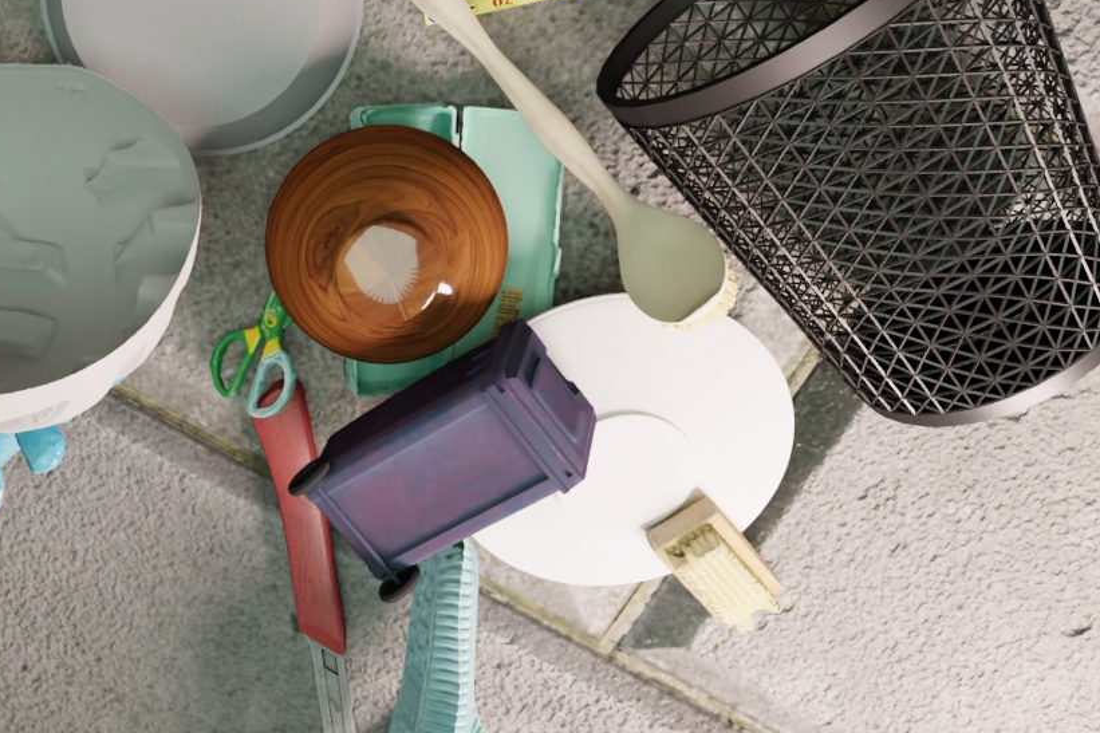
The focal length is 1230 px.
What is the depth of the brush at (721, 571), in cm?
80.5
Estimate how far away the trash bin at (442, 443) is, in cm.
72.8
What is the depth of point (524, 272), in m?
0.745
